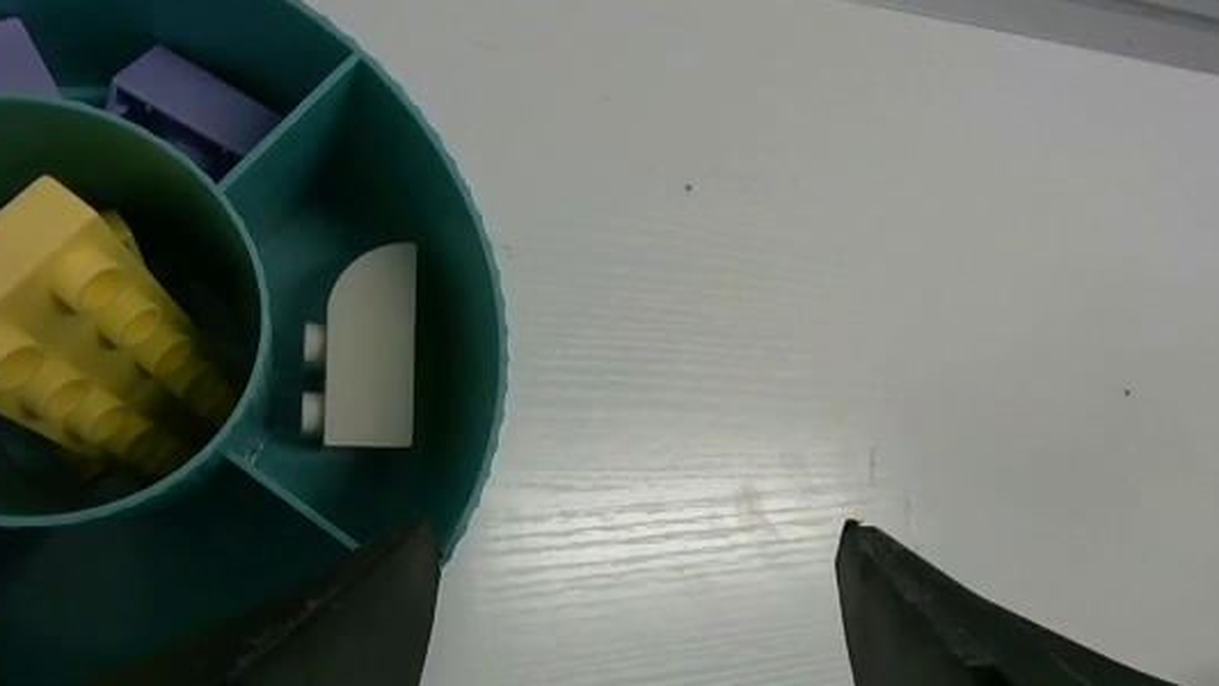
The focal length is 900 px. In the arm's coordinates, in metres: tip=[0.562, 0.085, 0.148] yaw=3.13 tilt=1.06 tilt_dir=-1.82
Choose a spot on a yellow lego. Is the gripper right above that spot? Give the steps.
Yellow lego: at (58, 332)
Where the gripper would land: (485, 556)
Offset right in the image ≈ -0.088 m
Offset up in the image ≈ 0.033 m
Image right, in the arm's axes = (cos(yaw), sin(yaw)) = (cos(3.13), sin(3.13)) = (-1.000, 0.012)
Image up, in the arm's axes = (-sin(yaw), cos(yaw)) = (-0.012, -1.000)
Move = offset right × image right + offset up × image up = -0.088 × (-1.000, 0.012) + 0.033 × (-0.012, -1.000) = (0.088, -0.034) m
Goal = tip + move = (0.562, 0.085) + (0.088, -0.034) = (0.650, 0.051) m
Distance to move = √(0.088² + (-0.034)²) = 0.094 m
Lined up (within 0.02 m)? 0.094 ≥ 0.02, so no
